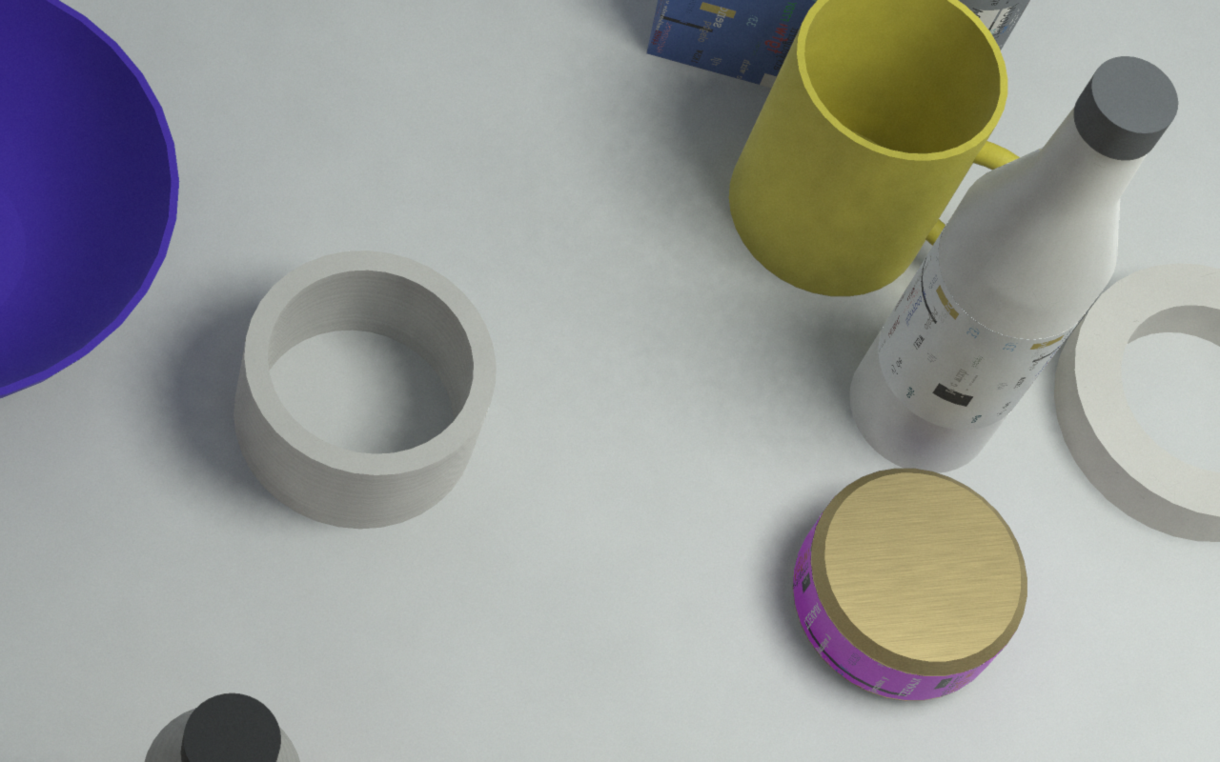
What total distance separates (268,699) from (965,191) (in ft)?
1.228

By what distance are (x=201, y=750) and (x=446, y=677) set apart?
0.576ft

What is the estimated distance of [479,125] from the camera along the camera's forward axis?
109.8cm

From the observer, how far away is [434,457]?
0.972 meters

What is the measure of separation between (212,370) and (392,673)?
5.46 inches

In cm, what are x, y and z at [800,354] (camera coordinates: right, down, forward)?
(7.7, -1.1, 108.0)

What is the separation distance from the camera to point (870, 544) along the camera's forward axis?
1.007m

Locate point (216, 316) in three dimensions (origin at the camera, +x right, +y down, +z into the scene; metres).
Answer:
(-0.152, -0.025, 1.034)

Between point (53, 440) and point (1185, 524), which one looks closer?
point (53, 440)

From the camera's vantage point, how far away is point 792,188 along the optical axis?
3.434 feet

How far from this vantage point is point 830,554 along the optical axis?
1.002 m

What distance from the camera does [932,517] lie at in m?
1.018

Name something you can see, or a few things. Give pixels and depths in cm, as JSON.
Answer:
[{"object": "mug", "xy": [845, 184], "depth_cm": 102.5}, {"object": "can", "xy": [909, 584], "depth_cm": 100.3}]

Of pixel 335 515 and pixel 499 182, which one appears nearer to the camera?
pixel 335 515

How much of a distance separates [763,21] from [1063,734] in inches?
12.27

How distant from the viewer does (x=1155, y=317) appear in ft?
3.614

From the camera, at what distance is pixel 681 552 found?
102.9 cm
